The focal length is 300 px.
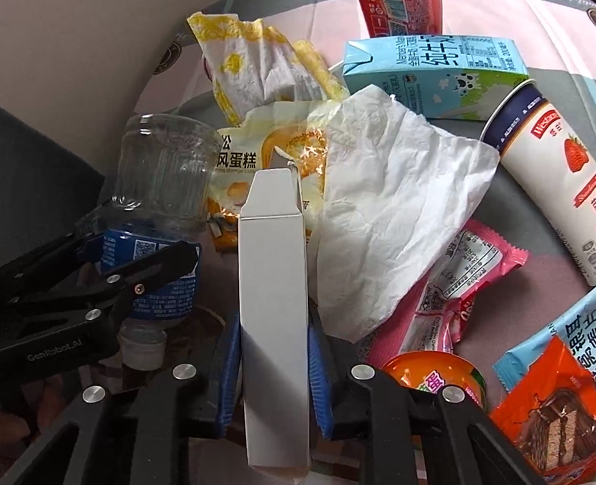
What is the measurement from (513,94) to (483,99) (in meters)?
0.04

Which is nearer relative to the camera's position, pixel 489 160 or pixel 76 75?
pixel 489 160

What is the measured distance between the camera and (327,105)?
6.99 inches

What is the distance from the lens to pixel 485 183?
0.405 feet

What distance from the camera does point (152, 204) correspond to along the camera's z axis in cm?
14.7

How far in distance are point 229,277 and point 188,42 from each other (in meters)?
0.37

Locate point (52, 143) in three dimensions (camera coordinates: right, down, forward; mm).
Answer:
(-249, -103, 219)

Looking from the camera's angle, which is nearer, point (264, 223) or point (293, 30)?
point (264, 223)

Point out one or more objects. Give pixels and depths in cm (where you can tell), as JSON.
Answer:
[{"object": "yoghurt cup", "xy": [567, 180]}, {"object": "crumpled tissue", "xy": [396, 205], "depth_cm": 14.7}, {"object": "white cardboard box", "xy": [274, 317], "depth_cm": 10.6}, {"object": "milk carton", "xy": [430, 67], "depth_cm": 14.3}, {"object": "checked tablecloth", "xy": [572, 87]}]

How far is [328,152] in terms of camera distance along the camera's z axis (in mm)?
167

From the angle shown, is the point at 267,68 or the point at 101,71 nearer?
the point at 267,68

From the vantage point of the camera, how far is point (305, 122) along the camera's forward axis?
0.594ft

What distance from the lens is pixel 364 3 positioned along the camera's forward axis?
15.7 cm

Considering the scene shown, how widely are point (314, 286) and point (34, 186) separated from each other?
0.29 metres

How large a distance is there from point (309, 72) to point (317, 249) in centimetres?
13.7

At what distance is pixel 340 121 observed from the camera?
0.549 feet

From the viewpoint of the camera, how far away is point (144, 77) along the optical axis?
0.36 meters

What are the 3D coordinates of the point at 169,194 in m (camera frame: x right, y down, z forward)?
(-0.068, -0.026, 0.149)
